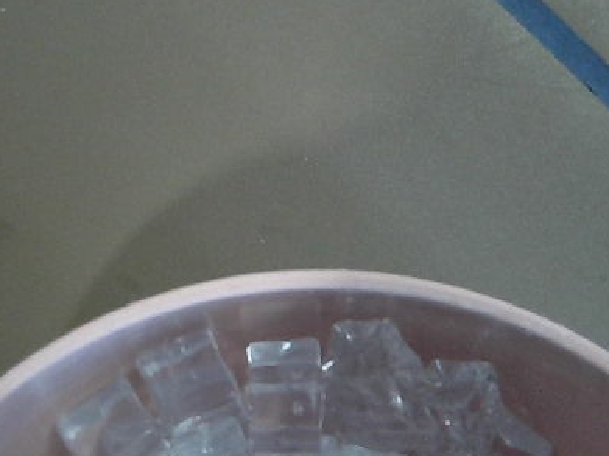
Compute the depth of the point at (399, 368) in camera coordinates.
0.187 m
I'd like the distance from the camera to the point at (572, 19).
0.243 m
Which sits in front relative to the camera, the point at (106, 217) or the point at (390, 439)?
the point at (390, 439)
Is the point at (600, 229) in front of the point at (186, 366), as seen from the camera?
no
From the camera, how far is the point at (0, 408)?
0.138 m
